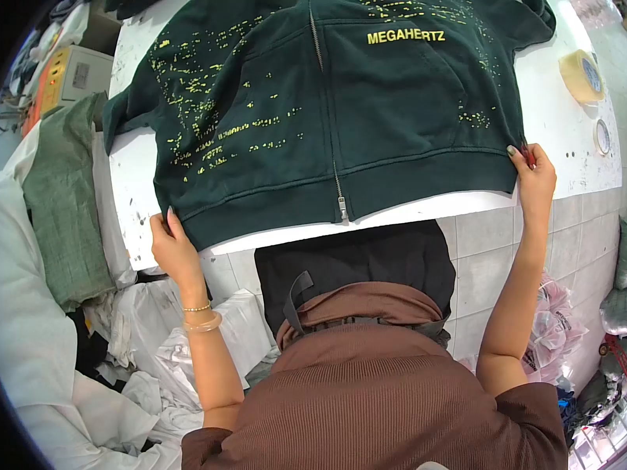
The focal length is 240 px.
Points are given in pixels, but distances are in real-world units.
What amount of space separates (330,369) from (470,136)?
34.6 cm

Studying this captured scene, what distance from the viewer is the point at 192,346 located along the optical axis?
1.024 ft

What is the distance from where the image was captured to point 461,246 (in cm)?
108.1

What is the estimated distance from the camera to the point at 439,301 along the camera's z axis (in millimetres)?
359

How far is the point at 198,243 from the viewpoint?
35.0 centimetres

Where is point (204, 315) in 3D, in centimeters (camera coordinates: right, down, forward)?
(-16.4, 11.8, 31.8)

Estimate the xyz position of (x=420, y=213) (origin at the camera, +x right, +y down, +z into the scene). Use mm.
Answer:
(148, -29, 309)

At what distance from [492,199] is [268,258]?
38.7cm

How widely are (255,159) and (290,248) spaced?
0.492ft

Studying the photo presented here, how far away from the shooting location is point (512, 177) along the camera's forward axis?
0.265m

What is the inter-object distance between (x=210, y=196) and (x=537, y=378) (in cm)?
146.7

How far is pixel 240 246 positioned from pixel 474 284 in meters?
1.282

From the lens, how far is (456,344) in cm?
122.0

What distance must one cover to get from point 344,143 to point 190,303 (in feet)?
1.002

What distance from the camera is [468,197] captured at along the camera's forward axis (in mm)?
291

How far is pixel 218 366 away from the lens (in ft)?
1.011

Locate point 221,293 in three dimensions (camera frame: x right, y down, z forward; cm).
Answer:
(-53.4, 33.1, 128.4)

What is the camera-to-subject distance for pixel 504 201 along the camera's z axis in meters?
0.286
